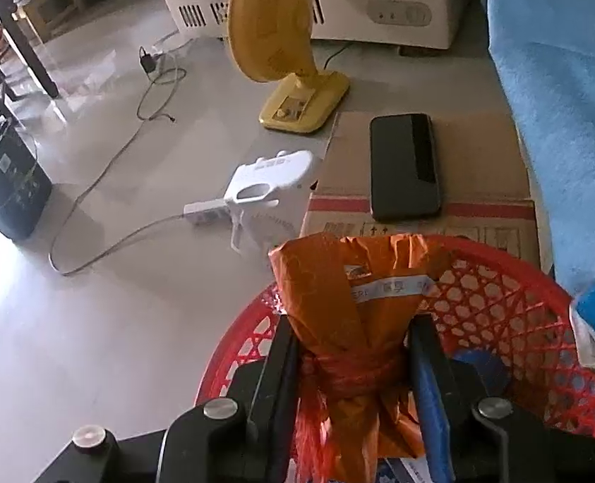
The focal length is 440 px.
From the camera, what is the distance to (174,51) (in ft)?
5.32

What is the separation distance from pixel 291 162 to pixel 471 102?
0.59 metres

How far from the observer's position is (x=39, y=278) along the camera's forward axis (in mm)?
1155

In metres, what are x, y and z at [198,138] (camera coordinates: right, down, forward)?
(-0.303, -0.305, 1.261)

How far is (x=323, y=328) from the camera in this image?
10.7 cm

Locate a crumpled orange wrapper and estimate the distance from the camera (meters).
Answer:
(351, 318), 0.108 meters

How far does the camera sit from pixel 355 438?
0.10 m

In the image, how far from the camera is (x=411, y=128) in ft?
1.54

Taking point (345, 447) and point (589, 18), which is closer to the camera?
point (345, 447)

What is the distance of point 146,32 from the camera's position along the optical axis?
1.86 meters

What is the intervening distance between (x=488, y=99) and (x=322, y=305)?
1126 millimetres

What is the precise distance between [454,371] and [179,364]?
88.8cm

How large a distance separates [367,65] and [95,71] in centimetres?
133.4

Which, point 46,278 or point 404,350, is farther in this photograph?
point 46,278

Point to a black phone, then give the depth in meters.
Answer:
(404, 166), 0.444 meters

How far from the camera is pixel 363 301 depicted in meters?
0.11

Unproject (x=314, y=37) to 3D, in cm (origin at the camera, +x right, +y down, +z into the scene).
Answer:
(4.3, -66.2, 130.2)

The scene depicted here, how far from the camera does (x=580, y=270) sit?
23.1cm

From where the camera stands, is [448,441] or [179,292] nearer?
[448,441]

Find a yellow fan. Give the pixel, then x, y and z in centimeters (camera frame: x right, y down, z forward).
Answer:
(274, 36), at (-6.7, -49.9, 97.8)
